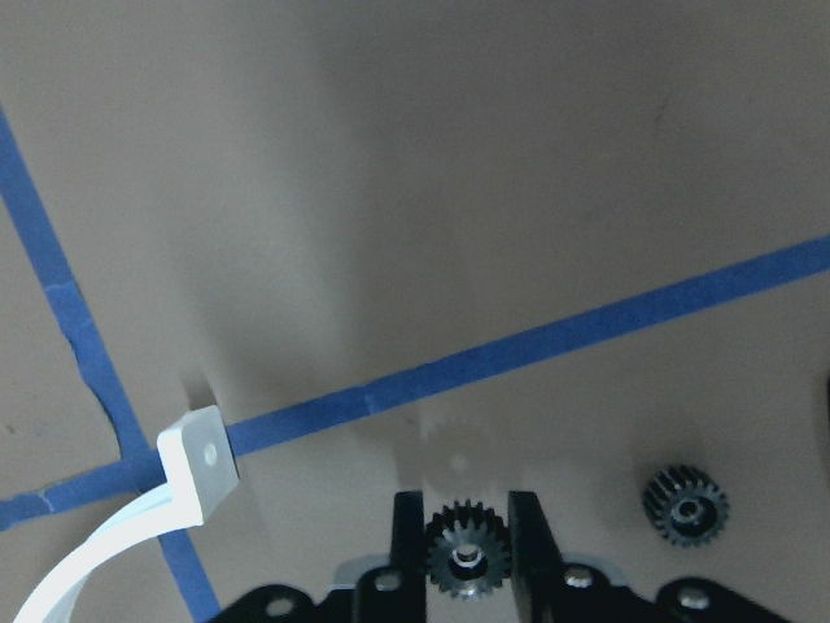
<question>How wide is the black gear at pixel x=687, y=506, for grasping purposes? (Unit: metres) Number only.</question>
<answer>0.024</answer>
<question>Estimate depth: the black gear at pixel x=687, y=506. (Unit: metres) Number only.</question>
<answer>0.178</answer>
